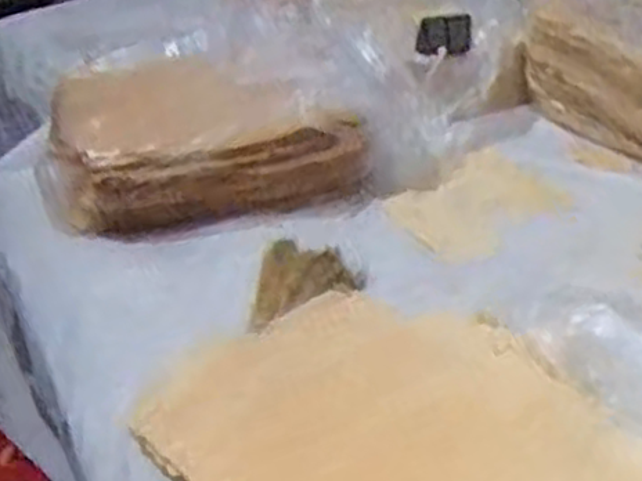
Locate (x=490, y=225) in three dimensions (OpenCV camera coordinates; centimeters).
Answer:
(22.0, -1.9, 128.2)

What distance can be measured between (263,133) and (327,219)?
134 millimetres

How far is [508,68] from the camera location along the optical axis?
1.354 metres

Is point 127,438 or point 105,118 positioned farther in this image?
point 105,118

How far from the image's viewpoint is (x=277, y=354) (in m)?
0.918

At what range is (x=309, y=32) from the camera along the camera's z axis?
1.363m

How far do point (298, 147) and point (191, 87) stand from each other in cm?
17.5

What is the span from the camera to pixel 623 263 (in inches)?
41.68

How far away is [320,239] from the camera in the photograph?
1.176m

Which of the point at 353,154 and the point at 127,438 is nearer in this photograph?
the point at 127,438

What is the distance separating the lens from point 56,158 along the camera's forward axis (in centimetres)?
122.7

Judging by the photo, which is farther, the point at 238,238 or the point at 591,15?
the point at 591,15

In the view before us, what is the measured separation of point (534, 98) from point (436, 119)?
0.230 m

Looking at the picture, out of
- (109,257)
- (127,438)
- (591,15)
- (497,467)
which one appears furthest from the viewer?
(591,15)

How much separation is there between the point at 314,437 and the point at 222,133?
1.440ft

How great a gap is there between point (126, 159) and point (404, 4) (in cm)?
76.8

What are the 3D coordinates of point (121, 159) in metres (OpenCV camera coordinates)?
(-0.231, -0.093, 1.124)

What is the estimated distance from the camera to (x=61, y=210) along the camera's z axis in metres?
1.231

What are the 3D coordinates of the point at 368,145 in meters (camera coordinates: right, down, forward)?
(0.059, -0.118, 1.224)

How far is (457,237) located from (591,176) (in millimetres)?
198

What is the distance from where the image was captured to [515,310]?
0.902 metres

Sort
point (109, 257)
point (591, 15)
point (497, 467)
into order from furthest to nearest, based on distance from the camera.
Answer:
1. point (591, 15)
2. point (109, 257)
3. point (497, 467)

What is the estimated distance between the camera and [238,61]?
1324mm
